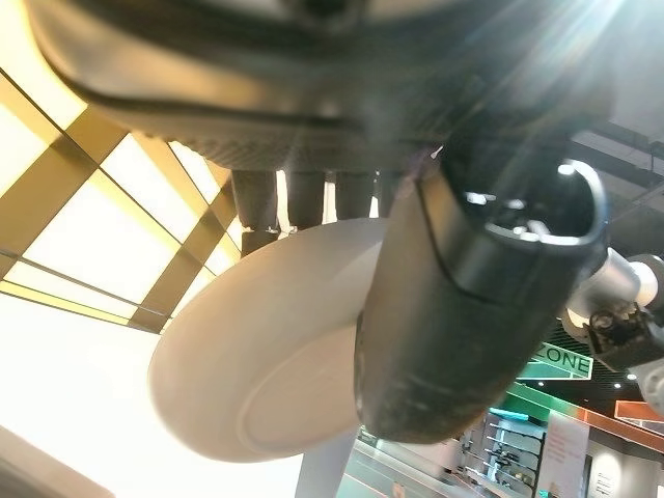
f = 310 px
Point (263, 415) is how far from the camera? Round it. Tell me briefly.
Point (263, 415) has a depth from the camera of 10cm.

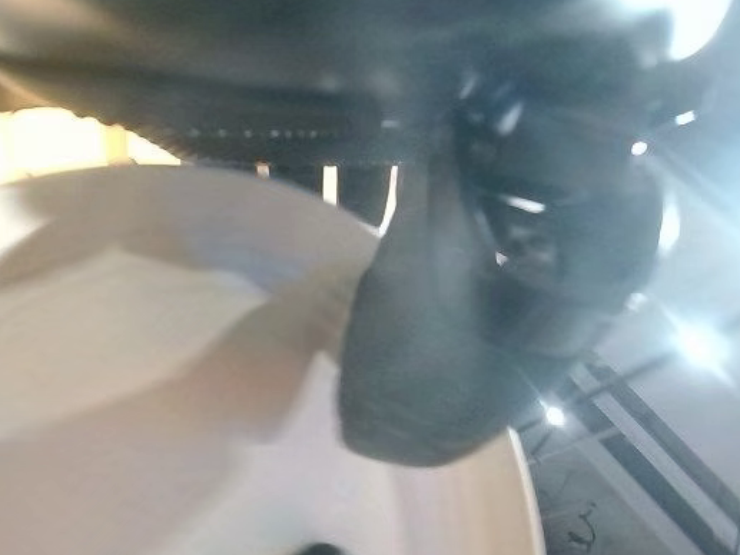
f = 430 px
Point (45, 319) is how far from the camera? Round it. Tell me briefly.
Point (45, 319) has a depth from the camera of 7cm.

